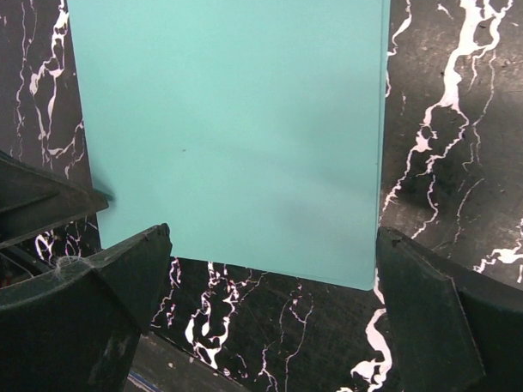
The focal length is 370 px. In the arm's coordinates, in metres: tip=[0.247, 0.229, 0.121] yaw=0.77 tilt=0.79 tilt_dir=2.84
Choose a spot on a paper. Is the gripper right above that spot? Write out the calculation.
Paper: at (231, 68)
Where the gripper would land: (346, 188)
Gap right in the image ≈ -0.083 m
Gap up in the image ≈ 0.079 m
Image right, in the arm's axes = (cos(yaw), sin(yaw)) = (cos(0.77), sin(0.77)) = (0.718, 0.696)
Image up, in the arm's axes = (-sin(yaw), cos(yaw)) = (-0.696, 0.718)
Move = gap right × image right + gap up × image up = -0.083 × (0.718, 0.696) + 0.079 × (-0.696, 0.718) = (-0.115, -0.001) m
Goal = tip + move = (0.247, 0.229) + (-0.115, -0.001) = (0.132, 0.228) m
Distance to move = √((-0.115)² + (-0.001)²) = 0.115 m
Lined up (within 0.02 m)? 0.115 ≥ 0.02, so no
